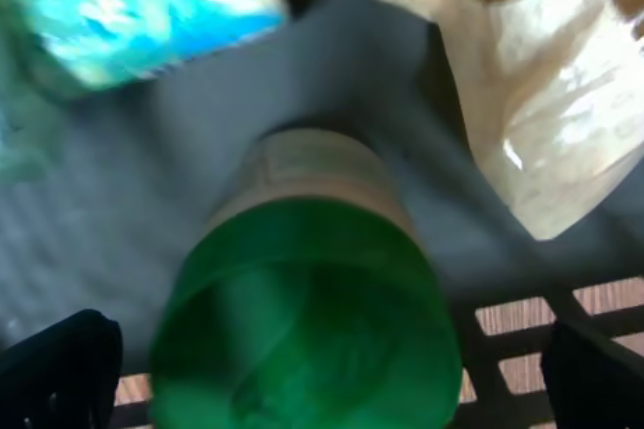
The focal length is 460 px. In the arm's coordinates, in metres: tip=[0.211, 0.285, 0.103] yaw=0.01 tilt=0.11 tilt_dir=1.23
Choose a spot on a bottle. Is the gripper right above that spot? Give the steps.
Bottle: at (305, 333)
Where the gripper would land: (323, 339)
Gap right in the image ≈ -0.004 m
Gap up in the image ≈ 0.011 m
Image right, in the arm's axes = (cos(yaw), sin(yaw)) = (cos(0.01), sin(0.01)) = (1.000, 0.010)
Image up, in the arm's axes = (-sin(yaw), cos(yaw)) = (-0.010, 1.000)
Move = gap right × image right + gap up × image up = -0.004 × (1.000, 0.010) + 0.011 × (-0.010, 1.000) = (-0.004, 0.011) m
Target = tip + move = (0.211, 0.285) + (-0.004, 0.011) = (0.207, 0.296) m
Distance to move = √((-0.004)² + 0.011²) = 0.012 m
Lined up (within 0.02 m)? 0.012 < 0.02, so yes
